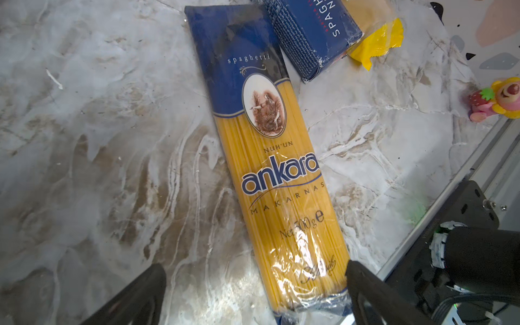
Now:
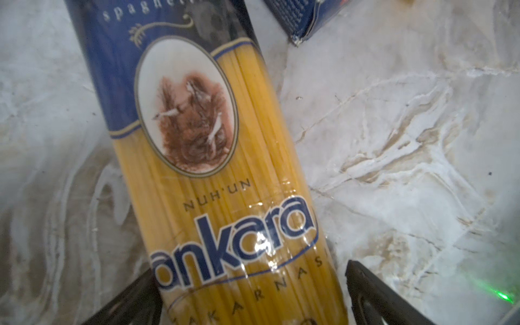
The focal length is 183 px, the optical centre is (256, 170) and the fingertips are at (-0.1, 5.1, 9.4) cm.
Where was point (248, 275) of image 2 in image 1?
[292, 185]
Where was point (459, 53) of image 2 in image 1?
[381, 97]
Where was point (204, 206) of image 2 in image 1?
[273, 151]
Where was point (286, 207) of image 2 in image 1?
[307, 157]
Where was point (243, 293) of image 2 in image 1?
[290, 193]
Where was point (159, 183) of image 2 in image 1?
[253, 139]
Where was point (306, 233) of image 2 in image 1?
[316, 171]
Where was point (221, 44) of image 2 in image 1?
[277, 79]
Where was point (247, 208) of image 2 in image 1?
[291, 154]
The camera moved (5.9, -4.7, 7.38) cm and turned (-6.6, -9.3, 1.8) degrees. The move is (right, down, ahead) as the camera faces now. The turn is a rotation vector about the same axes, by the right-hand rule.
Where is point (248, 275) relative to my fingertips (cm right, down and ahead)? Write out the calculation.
In image 1: (292, 185)
Lens distortion: small
Without the rotation = (292, 185) rotated by (6.6, 9.3, -1.8) degrees = (324, 162)
Disparity in y = 162 - 275 = -113 px
Pixels from centre = 162 - 170 = -8 px
Depth = (focal length * move down - pixels from centre * move ahead) / disparity = (183 * (-4.7) - (-8) * 7.38) / (-113) = (-860.1 - (-59.04)) / (-113) = -801.06 / (-113) = 7.1 cm
Right of the camera: about -0.3 cm
Down from the camera: about 3.8 cm
Offset = (right, down, depth) - fingertips = (-0.3, 3.8, 7.1) - (-0.1, 5.1, 9.4) = (-0.2, -1.3, -2.3) cm
Would the fingertips close on that exact spot? no
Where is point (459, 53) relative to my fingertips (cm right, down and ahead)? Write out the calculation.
In image 1: (381, 97)
Lens distortion: small
Without the rotation = (381, 97) rotated by (6.6, 9.3, -1.8) degrees = (437, 53)
Disparity in x = 437 - 459 = -22 px
Pixels from centre = 437 - 256 = 181 px
Depth = (focal length * move right - pixels from centre * move ahead) / disparity = (183 * 5.9 - 181 * 7.38) / (-22) = (1079.7 - 1335.78) / (-22) = -256.08 / (-22) = 11.6 cm
Right of the camera: about 12.8 cm
Down from the camera: about -7.0 cm
Offset = (right, down, depth) - fingertips = (12.8, -7.0, 11.6) - (-0.1, 5.1, 9.4) = (12.9, -12.1, 2.2) cm
Would the fingertips close on that exact spot? no
